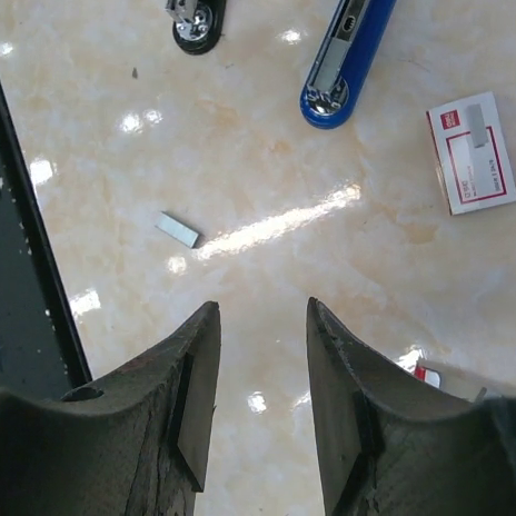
How far would the fingers have to move in a straight line to touch the red label located at column 450, row 120? A rough figure will do.
=> 0.19 m
How far across, left or right, is the blue stapler located at column 345, row 57 from the jaws? A rough figure will do.
=> 0.05 m right
The blue stapler located at column 345, row 57 — how far ahead of the fingertips along the approach axis? A rough figure will do.
=> 0.18 m
